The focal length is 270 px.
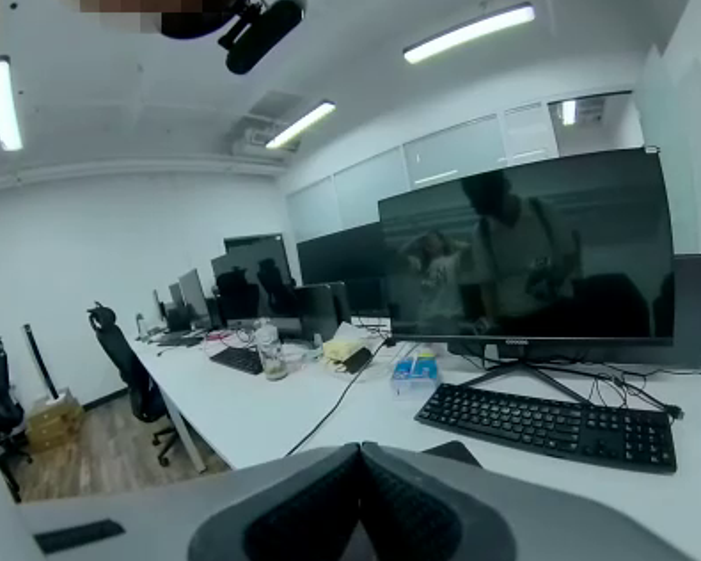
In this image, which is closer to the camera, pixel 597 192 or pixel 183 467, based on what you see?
pixel 597 192

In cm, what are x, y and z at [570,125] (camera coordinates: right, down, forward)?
(218.1, -164.4, 206.5)

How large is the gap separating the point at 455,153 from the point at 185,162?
338.4cm

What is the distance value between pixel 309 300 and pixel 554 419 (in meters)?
0.89

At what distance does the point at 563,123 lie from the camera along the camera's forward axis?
2.10 metres

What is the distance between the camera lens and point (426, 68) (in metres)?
2.72

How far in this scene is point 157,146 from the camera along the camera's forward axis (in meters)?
3.13

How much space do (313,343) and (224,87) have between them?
3646 millimetres

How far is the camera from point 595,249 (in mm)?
378

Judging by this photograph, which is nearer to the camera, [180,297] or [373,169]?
[180,297]

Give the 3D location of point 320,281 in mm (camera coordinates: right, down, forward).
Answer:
(-151, 4, 1338)

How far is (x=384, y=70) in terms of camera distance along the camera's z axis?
9.924 feet

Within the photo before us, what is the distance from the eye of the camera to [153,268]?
3163mm

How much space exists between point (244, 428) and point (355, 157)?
3.71 meters

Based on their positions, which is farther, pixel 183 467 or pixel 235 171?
pixel 235 171

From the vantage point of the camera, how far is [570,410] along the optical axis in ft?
1.09

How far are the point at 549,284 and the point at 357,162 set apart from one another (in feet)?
11.75

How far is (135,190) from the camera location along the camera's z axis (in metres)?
3.03

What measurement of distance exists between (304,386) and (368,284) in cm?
54.9

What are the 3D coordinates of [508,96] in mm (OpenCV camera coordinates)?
(1603, -1964, 2289)

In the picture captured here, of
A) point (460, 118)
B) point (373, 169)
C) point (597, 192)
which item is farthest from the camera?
point (373, 169)

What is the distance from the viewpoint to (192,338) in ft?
5.59

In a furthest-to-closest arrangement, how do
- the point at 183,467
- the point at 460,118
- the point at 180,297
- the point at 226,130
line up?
the point at 226,130 > the point at 180,297 > the point at 460,118 > the point at 183,467
